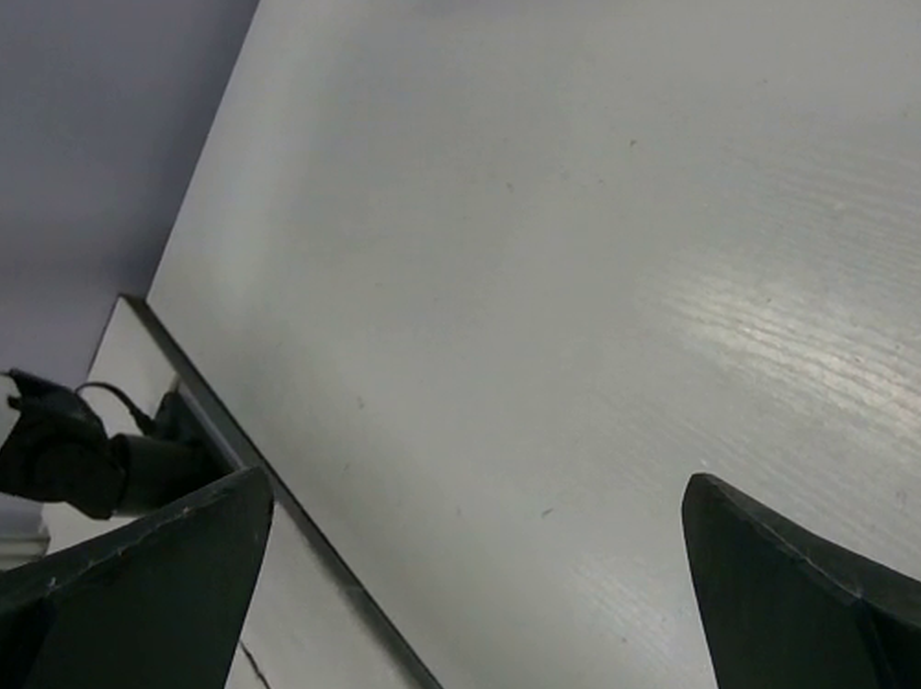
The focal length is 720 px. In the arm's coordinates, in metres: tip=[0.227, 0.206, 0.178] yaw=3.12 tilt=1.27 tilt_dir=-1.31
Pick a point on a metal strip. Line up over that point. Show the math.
Metal strip: at (230, 438)
Going straight down, the gripper lands at: (784, 541)
Gap right in the image ≈ -0.404 m
Gap up in the image ≈ 0.099 m
Image right, in the arm's axes = (cos(yaw), sin(yaw)) = (cos(3.12), sin(3.12)) = (-1.000, 0.022)
Image up, in the arm's axes = (-sin(yaw), cos(yaw)) = (-0.022, -1.000)
Move = gap right × image right + gap up × image up = -0.404 × (-1.000, 0.022) + 0.099 × (-0.022, -1.000) = (0.402, -0.108) m
Target = tip + move = (0.227, 0.206) + (0.402, -0.108) = (0.629, 0.098) m
Distance to move = √(0.402² + (-0.108)²) = 0.416 m
Lined up to begin with (within 0.02 m)? 0.416 ≥ 0.02, so no
